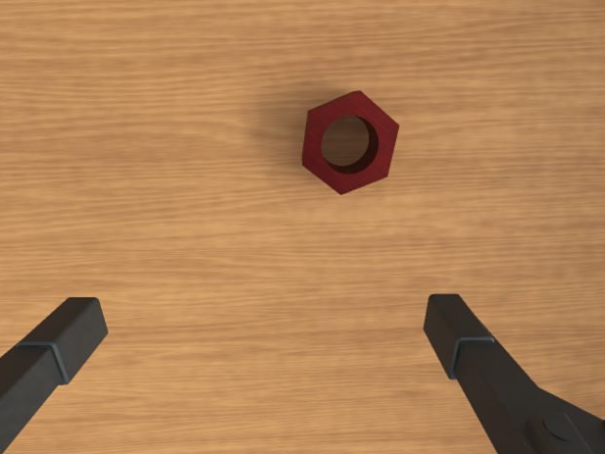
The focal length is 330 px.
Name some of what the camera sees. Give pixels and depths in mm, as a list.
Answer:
- nut (373, 155): 147 mm

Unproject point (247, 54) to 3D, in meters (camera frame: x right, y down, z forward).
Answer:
(-0.024, -0.077, 0.145)

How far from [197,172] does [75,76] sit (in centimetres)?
6.6

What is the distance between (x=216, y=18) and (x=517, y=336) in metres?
0.242

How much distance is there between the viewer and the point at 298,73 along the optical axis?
5.84 inches

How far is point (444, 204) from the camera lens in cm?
17.2

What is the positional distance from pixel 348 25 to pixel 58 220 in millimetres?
172

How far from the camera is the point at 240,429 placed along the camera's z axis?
229mm

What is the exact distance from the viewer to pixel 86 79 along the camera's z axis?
148 mm

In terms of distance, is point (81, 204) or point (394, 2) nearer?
point (394, 2)

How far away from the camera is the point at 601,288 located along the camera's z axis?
193 mm

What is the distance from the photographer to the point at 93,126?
0.508 ft

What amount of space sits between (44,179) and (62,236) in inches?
1.21

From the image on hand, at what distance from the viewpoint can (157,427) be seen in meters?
0.227

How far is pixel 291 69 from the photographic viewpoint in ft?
0.485

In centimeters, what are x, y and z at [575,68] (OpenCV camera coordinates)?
(12.5, -7.3, 15.0)

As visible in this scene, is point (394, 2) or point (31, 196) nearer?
point (394, 2)

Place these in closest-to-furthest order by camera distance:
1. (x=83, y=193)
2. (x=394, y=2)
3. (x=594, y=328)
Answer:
(x=394, y=2)
(x=83, y=193)
(x=594, y=328)
